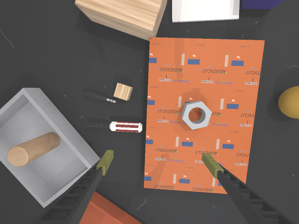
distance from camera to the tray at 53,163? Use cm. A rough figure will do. 27 centimetres
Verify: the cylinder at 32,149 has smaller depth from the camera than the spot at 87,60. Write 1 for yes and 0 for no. 1
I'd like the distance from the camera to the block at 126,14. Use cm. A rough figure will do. 19 centimetres
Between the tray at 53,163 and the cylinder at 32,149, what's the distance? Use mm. 74 millimetres
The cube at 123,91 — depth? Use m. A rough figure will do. 0.23 metres
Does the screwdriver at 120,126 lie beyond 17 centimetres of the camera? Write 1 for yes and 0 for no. 1
